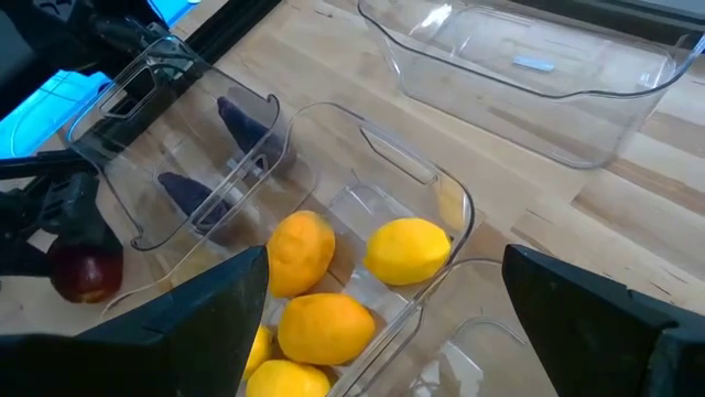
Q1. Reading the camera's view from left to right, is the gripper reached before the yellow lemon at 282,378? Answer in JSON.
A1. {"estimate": "no"}

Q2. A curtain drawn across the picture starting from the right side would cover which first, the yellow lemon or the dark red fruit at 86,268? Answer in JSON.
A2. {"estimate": "the yellow lemon"}

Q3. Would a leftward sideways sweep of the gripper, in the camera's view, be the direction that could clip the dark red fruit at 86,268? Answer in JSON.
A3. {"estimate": "yes"}

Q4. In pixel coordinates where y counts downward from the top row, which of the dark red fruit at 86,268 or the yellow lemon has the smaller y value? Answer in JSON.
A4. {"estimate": "the dark red fruit"}

